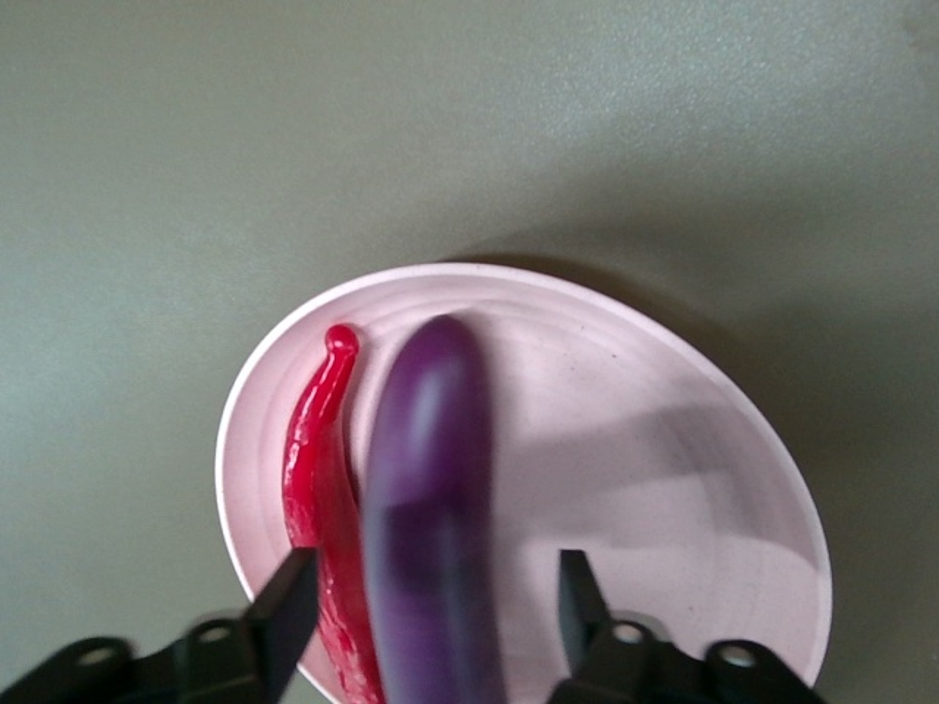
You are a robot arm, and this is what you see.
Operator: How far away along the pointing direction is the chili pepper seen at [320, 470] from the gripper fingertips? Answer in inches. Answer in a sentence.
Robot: The gripper's remaining advance to be level with the chili pepper seen at [320, 470] is 1.1 in.
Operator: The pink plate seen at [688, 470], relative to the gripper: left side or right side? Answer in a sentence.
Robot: To bring the tool in line with the pink plate seen at [688, 470], nudge it right.
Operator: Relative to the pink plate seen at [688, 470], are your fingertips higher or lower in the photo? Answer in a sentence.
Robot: The fingertips are lower in the photo.
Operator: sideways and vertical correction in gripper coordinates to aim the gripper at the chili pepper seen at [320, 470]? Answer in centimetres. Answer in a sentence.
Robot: Aligning the claw with the chili pepper seen at [320, 470] in the gripper's frame takes 4.1 cm to the left and 2.2 cm up.
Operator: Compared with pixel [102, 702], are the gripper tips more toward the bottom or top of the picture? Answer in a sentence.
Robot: The gripper tips are closer to the top edge than pixel [102, 702].
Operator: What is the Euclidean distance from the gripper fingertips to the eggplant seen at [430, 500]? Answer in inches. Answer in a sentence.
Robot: The eggplant seen at [430, 500] lies roughly 0.9 in from the fingertips.
